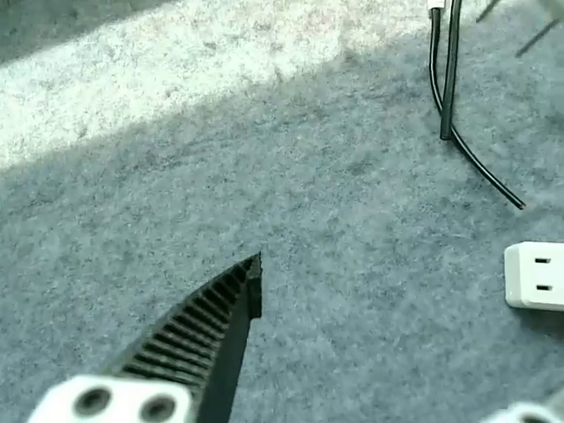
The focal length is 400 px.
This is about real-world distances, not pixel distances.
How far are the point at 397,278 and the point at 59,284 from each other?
0.19 metres

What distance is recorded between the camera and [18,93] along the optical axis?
0.880ft

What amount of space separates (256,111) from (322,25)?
6.8 cm

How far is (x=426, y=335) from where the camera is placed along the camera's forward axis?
0.638 ft

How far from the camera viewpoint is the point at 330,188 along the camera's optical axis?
0.22m

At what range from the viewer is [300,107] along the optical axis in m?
0.23

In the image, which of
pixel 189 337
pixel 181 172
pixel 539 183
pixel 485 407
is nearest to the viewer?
pixel 189 337

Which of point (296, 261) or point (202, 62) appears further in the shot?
point (202, 62)

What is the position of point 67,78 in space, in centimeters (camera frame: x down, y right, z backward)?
(-8.8, -14.2, -26.5)

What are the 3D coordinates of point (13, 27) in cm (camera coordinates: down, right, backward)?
(-13.2, -19.2, -28.4)

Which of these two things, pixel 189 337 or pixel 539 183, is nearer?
pixel 189 337

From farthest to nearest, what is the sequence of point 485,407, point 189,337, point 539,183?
1. point 539,183
2. point 485,407
3. point 189,337

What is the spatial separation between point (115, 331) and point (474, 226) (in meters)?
0.20

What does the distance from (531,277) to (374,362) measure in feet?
0.27

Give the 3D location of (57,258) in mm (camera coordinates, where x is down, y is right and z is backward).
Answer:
(27, -131, -234)

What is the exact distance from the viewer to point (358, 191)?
218 mm

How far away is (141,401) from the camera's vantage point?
0.234 ft

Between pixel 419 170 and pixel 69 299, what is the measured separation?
0.21 meters

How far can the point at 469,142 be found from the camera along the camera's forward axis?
21.5 centimetres

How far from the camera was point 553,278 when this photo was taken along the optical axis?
0.17 m

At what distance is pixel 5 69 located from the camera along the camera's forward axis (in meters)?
0.28

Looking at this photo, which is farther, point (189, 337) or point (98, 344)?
point (98, 344)

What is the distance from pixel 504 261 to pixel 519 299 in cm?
2.5
